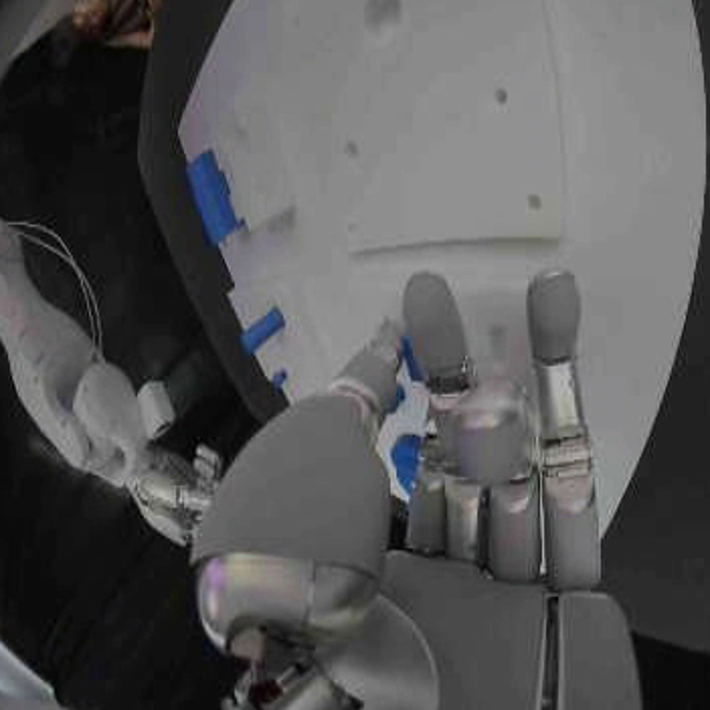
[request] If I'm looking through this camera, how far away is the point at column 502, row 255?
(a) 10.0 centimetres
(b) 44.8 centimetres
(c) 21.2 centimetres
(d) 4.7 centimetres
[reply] a
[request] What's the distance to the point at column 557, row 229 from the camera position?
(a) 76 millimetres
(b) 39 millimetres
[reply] a
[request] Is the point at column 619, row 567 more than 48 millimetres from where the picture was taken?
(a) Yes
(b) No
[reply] a
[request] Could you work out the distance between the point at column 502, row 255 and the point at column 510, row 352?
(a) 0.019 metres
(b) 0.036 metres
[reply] b
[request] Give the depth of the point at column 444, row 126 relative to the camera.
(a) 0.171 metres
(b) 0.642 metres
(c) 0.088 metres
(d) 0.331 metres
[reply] c
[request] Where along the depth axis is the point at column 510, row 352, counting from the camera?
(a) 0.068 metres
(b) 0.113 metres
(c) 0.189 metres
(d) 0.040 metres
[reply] b
